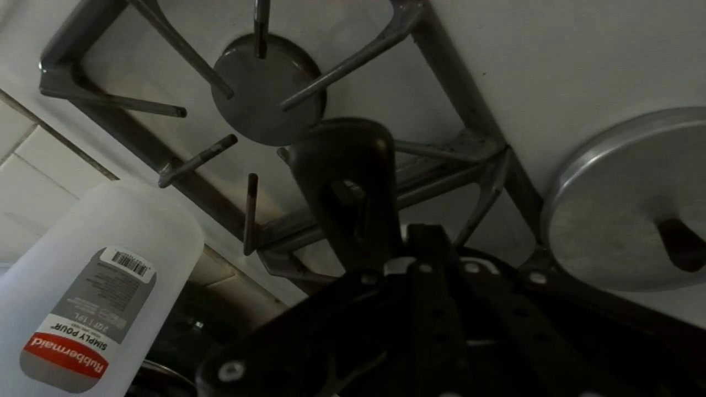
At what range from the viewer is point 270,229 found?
38.9 centimetres

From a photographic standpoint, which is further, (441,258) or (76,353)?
(76,353)

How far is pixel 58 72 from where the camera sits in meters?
0.294

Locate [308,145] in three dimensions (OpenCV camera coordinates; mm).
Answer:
(-15, -18, 130)

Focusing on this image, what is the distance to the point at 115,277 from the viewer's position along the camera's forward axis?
0.303 m

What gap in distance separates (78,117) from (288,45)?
0.193 m

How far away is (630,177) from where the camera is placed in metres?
0.260

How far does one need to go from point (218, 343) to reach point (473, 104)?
1.213ft

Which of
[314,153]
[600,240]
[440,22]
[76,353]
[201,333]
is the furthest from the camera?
[201,333]

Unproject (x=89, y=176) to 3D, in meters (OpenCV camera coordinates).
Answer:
(-0.247, -0.024, 0.377)

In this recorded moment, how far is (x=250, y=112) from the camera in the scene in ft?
0.985

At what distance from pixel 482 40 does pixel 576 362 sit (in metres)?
0.212

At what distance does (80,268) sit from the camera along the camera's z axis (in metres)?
0.295

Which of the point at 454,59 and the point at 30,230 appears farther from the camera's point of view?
the point at 30,230

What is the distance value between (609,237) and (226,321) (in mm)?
390

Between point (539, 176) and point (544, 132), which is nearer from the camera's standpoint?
point (544, 132)

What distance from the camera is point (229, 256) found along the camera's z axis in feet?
1.423

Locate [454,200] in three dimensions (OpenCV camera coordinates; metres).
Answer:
(0.082, -0.001, 0.333)

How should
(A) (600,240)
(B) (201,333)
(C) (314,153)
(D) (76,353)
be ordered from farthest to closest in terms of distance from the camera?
(B) (201,333), (A) (600,240), (D) (76,353), (C) (314,153)

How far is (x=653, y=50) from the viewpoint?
0.757 feet

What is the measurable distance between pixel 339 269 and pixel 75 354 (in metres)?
0.243

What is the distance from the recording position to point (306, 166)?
0.131 m

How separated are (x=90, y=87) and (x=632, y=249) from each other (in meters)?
0.424
